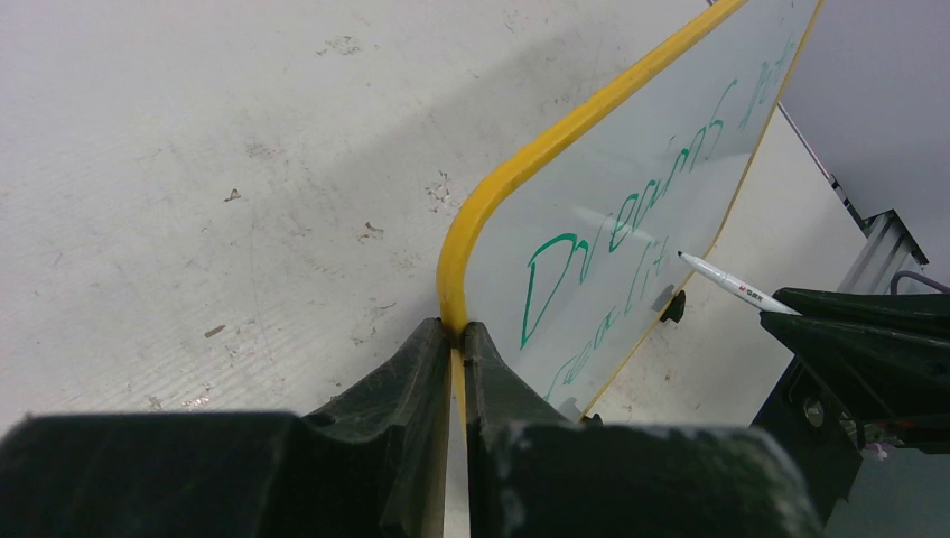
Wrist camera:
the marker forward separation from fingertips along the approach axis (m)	0.103
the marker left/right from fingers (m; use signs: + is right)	+0.177
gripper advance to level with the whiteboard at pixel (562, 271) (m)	0.038
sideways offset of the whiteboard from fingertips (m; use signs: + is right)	+0.040
